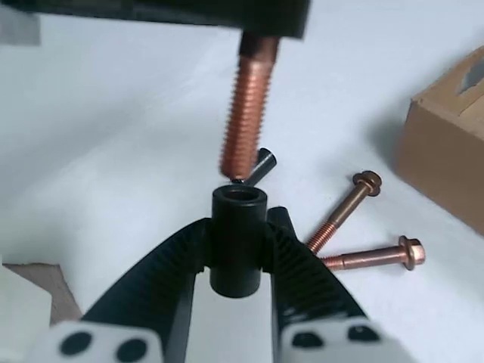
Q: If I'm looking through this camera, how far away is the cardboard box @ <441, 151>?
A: About 19.8 centimeters.
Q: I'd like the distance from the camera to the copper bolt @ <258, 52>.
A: Somewhere near 8.3 centimeters.
